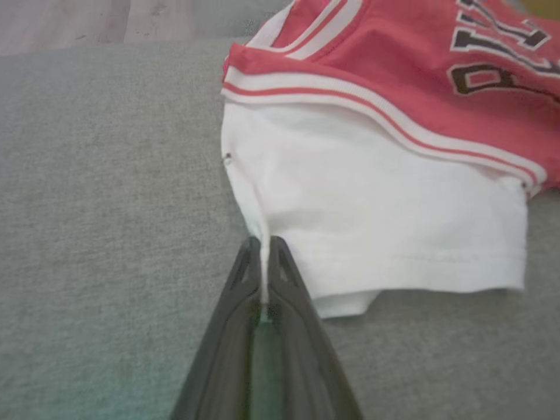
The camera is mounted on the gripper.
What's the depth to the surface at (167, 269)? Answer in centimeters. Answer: 9.9 cm
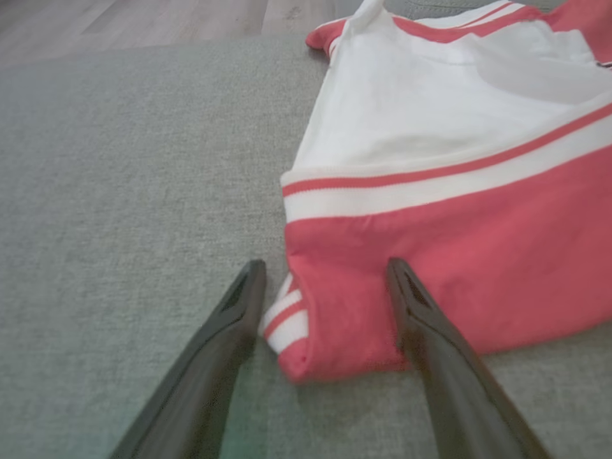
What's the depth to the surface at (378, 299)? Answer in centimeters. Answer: 9.3 cm
